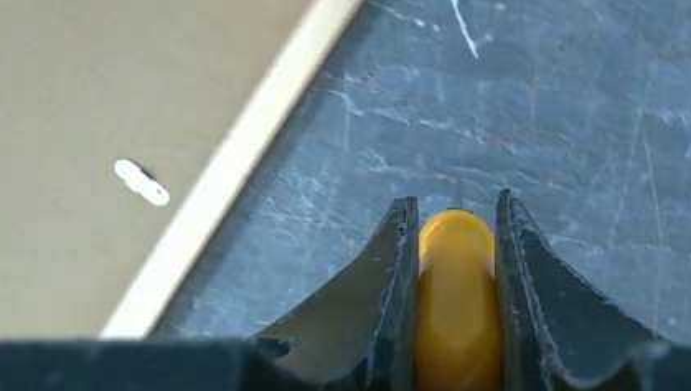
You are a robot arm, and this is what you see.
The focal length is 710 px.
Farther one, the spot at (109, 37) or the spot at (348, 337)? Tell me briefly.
Probably the spot at (109, 37).

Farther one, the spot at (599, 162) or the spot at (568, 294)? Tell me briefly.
Probably the spot at (599, 162).

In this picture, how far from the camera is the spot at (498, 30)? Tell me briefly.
11.6 inches from the camera.

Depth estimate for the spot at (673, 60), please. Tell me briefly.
Around 11.3 inches.

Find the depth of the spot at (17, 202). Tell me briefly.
About 12.4 inches from the camera.

